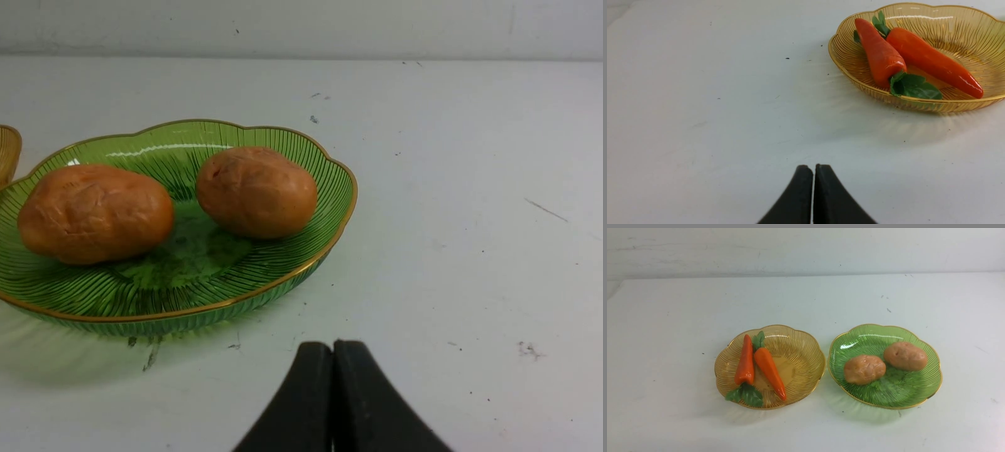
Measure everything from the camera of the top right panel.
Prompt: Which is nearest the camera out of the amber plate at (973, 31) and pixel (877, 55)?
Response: That would be pixel (877, 55).

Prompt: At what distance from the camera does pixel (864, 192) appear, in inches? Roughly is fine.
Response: 10 in.

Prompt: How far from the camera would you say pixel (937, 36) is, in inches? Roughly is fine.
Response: Estimated at 17 in.

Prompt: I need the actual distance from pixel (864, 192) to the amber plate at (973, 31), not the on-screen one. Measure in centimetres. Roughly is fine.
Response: Straight line: 30 cm.

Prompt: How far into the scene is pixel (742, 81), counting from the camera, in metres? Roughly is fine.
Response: That's 0.39 m.

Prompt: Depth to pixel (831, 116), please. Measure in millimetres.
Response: Approximately 332 mm.

